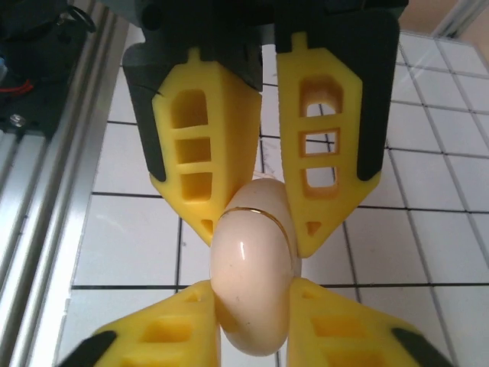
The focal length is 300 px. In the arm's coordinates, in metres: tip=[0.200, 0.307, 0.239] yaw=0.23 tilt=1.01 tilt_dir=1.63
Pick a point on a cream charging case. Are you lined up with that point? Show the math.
Cream charging case: at (250, 263)
Spot straight below the gripper: (251, 298)
Gap right in the picture: about -0.005 m
Gap up in the picture: about 0.005 m
Picture right, in the arm's axes = (cos(yaw), sin(yaw)) = (cos(0.23), sin(0.23)) = (0.974, 0.228)
Picture up, in the arm's axes = (-sin(yaw), cos(yaw)) = (-0.228, 0.974)
Move = gap right * picture right + gap up * picture up = -0.005 * (0.974, 0.228) + 0.005 * (-0.228, 0.974) = (-0.006, 0.004) m
Goal = tip + move = (0.200, 0.307) + (-0.006, 0.004) = (0.194, 0.311) m
Length of the move = sqrt((-0.006)^2 + 0.004^2) = 0.007 m
Lined up (within 0.02 m)? 0.007 < 0.02, so yes
